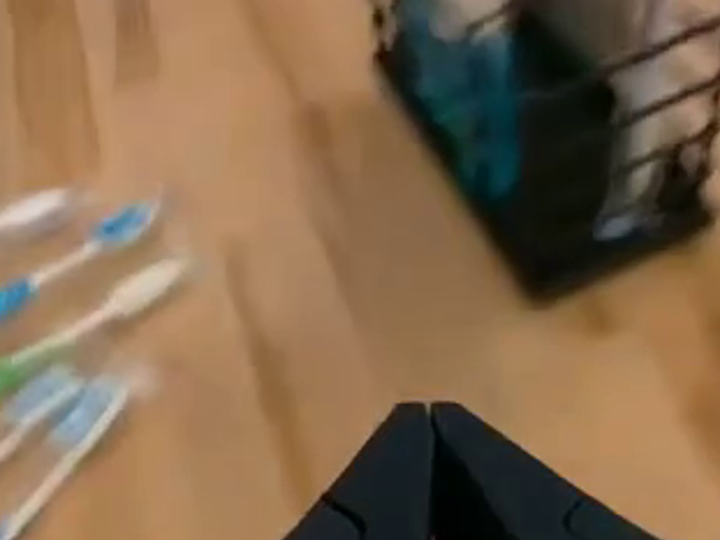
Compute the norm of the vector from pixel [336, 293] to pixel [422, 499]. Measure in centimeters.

23.1

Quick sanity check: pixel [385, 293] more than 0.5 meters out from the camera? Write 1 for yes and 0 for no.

0

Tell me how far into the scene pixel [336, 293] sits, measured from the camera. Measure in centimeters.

30.4

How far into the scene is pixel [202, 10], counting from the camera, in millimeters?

435

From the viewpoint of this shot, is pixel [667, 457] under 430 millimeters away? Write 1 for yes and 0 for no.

1

